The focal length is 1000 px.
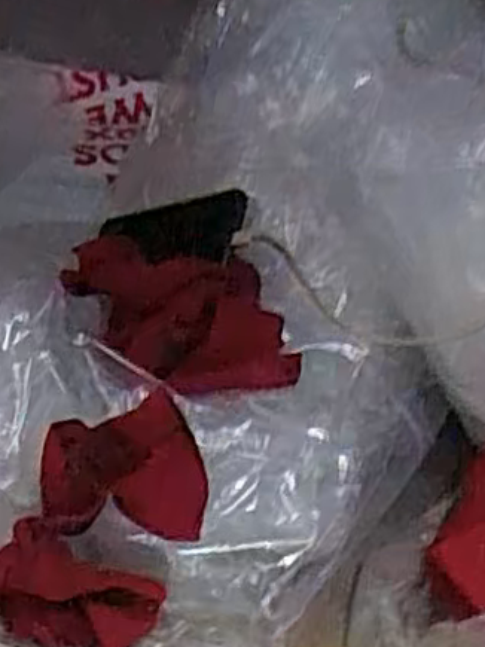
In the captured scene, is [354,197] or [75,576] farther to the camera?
[354,197]

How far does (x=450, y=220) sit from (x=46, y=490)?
0.271 metres

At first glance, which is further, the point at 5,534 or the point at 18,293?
the point at 18,293

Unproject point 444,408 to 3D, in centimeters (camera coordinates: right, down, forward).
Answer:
(12.8, 5.5, 65.0)

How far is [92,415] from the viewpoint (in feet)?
1.910

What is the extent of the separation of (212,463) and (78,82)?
622 mm

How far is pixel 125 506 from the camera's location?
1.828 feet

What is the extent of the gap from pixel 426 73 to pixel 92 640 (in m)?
0.366

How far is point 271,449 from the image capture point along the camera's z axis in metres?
0.581

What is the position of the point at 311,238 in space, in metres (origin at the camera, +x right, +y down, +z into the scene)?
(0.044, -0.054, 0.665)

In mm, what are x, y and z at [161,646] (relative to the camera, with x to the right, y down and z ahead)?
(-45, 181, 543)

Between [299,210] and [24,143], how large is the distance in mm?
573

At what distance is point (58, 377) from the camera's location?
60.1cm

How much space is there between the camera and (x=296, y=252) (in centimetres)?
66.9

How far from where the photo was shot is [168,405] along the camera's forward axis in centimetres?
56.7

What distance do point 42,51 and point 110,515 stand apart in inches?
24.62

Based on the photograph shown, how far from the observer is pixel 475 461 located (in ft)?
2.161

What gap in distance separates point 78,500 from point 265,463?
0.110 metres

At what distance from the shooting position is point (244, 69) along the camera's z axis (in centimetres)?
72.7

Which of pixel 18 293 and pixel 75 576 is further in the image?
pixel 18 293

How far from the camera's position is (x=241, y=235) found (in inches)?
26.65
